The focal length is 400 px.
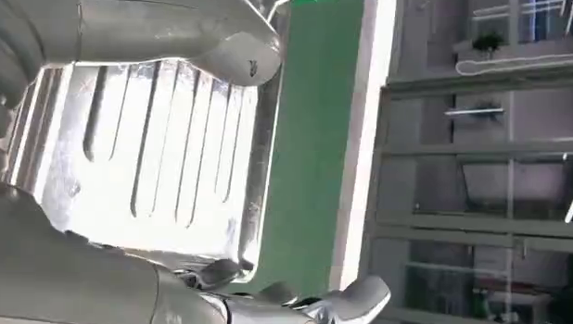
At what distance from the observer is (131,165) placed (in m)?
0.27

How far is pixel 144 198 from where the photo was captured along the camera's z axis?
27.7 centimetres

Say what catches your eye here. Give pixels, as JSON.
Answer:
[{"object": "pan", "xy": [156, 154]}]

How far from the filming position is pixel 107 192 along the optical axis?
252 millimetres

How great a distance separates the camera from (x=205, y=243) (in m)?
0.33

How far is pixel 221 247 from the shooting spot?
0.34 metres

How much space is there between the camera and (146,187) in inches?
11.01

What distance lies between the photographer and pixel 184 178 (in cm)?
31.1
